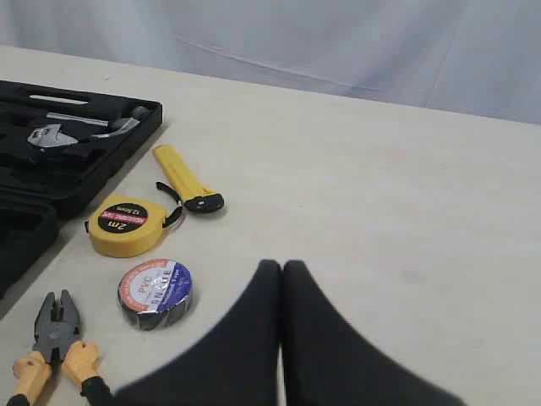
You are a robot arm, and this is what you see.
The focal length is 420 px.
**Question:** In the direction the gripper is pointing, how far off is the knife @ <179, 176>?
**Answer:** Approx. 312 millimetres.

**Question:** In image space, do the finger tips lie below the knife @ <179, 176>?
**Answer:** Yes.

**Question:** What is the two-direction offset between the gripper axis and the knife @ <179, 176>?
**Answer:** 92 millimetres left; 69 millimetres down.

